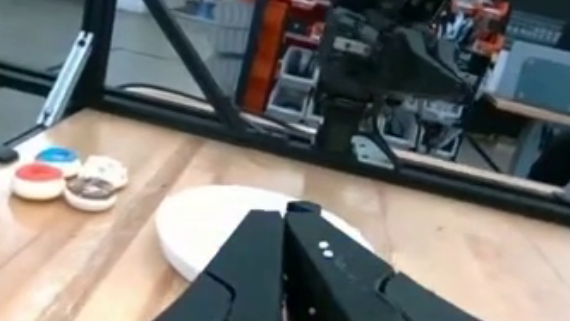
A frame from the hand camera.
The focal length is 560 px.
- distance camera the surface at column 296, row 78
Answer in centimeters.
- 246.7 cm
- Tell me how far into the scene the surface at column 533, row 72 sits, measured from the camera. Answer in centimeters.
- 224.8 cm
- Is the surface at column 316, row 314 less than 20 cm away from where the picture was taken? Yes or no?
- yes
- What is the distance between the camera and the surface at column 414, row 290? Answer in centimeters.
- 7.1 cm
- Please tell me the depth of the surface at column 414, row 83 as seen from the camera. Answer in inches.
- 19.9 in
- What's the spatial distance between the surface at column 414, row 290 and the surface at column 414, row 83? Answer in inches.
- 17.9 in
